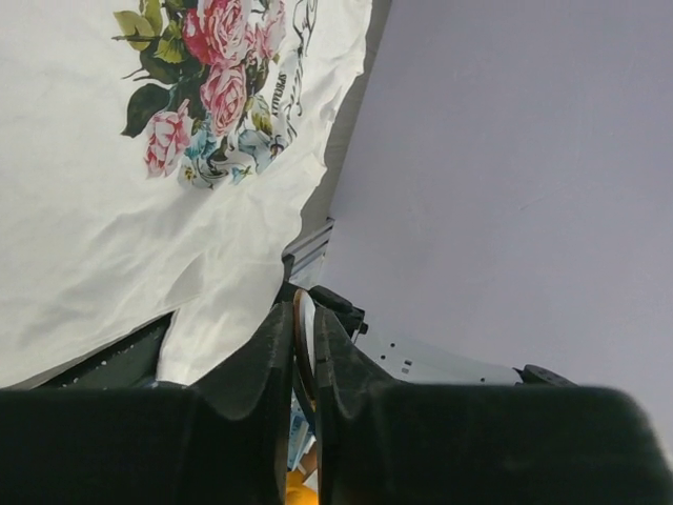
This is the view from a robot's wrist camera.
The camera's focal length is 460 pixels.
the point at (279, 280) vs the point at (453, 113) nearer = The point at (279, 280)
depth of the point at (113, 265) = 30.0 cm
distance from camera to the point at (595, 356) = 80.8 cm
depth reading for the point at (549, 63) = 70.6 cm
